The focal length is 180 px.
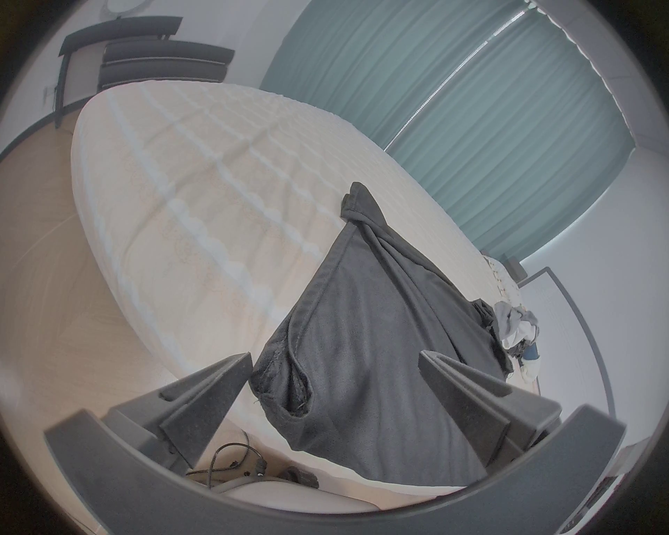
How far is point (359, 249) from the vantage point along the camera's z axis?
23.3 cm

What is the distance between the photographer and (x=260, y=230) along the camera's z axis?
6.57 inches

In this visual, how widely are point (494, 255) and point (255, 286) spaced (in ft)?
7.101

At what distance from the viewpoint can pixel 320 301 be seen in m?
0.158

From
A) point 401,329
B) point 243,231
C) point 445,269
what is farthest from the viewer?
point 445,269

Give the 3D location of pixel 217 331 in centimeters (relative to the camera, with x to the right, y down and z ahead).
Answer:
(-7.8, 4.2, 10.6)

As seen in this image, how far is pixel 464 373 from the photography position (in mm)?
60

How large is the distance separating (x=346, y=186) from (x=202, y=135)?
0.856 feet

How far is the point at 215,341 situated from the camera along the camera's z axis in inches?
4.03

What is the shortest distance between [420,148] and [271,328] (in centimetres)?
174.5

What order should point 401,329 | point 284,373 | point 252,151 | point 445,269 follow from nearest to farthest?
point 284,373 < point 401,329 < point 252,151 < point 445,269

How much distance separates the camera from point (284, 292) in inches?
5.81

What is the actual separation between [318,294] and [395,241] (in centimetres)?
19.1

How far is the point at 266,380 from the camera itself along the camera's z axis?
0.102 meters

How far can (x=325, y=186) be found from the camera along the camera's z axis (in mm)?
288

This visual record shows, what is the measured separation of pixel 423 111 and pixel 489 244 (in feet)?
4.460

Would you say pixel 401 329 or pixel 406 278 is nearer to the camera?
pixel 401 329

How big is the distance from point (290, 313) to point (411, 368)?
0.147 m

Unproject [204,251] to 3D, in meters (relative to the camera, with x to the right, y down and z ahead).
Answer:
(-0.102, -0.013, 0.125)

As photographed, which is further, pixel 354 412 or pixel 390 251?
pixel 390 251

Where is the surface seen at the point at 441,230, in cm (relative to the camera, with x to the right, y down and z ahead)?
(43.0, -15.0, 64.7)

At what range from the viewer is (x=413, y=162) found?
135.8 centimetres

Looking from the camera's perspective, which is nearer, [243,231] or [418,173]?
[243,231]
